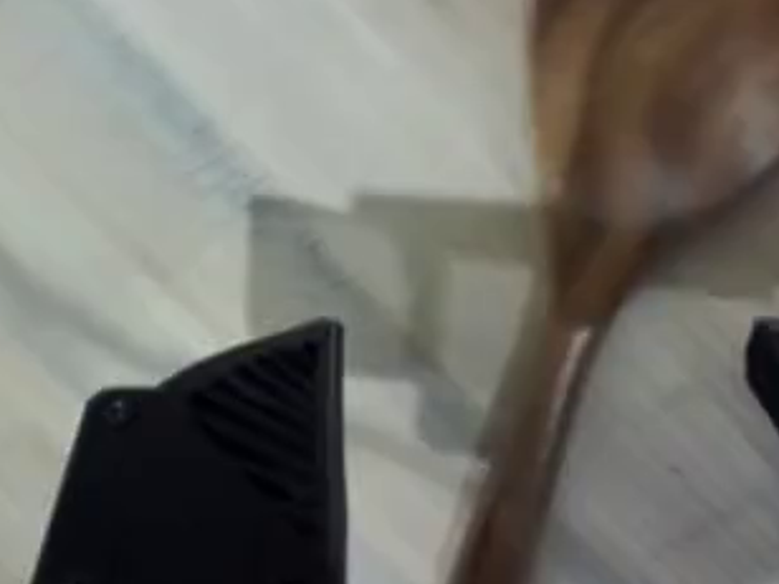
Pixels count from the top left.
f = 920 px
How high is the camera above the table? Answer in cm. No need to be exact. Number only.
22

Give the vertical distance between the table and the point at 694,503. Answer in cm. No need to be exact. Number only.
0

